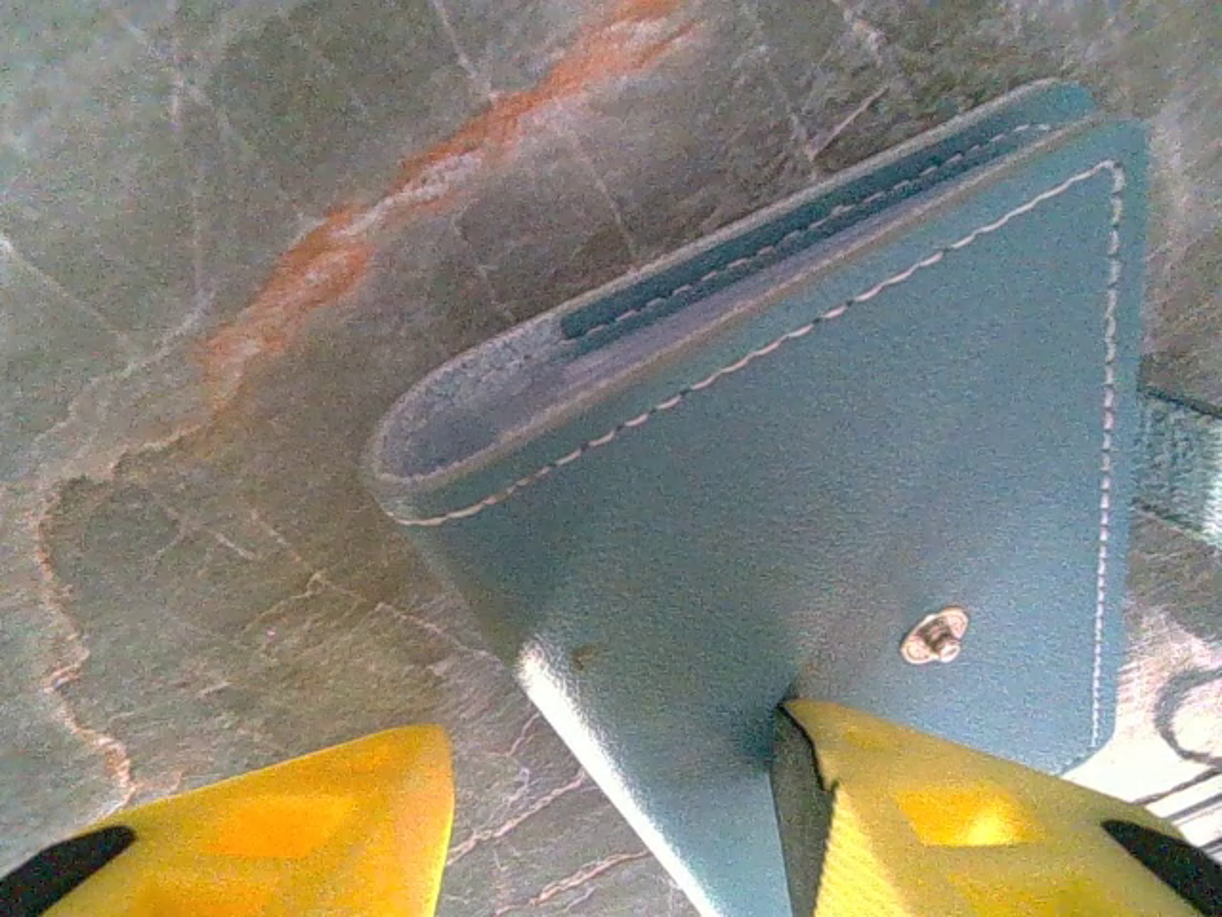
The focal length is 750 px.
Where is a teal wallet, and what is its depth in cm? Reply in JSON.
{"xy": [846, 421], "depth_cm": 6.7}
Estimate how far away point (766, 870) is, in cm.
10.7
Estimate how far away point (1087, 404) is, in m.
0.07
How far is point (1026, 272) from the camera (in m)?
0.06
